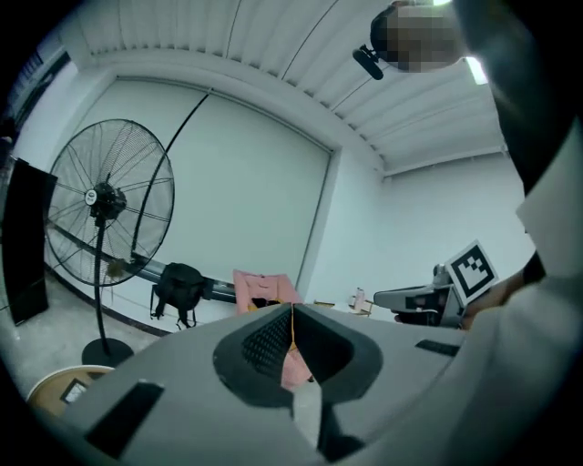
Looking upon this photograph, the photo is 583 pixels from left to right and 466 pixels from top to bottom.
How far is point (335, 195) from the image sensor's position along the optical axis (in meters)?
1.634

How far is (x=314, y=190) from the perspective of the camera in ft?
5.841

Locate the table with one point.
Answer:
(50, 387)

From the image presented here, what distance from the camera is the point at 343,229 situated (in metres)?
1.684

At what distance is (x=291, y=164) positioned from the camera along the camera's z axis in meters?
1.628

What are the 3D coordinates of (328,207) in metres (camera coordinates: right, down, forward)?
(0.455, -0.321, 1.618)

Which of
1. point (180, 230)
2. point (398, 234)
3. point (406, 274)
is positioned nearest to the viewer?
point (180, 230)

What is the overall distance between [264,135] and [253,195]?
2.673 ft

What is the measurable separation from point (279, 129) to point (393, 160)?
201.1 centimetres

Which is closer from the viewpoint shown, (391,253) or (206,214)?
(206,214)

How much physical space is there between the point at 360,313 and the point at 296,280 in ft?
2.807

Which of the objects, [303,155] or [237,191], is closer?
[237,191]

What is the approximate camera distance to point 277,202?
155.3cm

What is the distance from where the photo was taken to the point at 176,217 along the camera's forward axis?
1.100m

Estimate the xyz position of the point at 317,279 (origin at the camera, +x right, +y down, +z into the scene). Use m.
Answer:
(0.301, 0.533, 1.498)

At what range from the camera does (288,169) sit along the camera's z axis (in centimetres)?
161.4

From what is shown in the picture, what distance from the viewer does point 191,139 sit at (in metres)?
1.117

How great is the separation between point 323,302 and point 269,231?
1004 mm
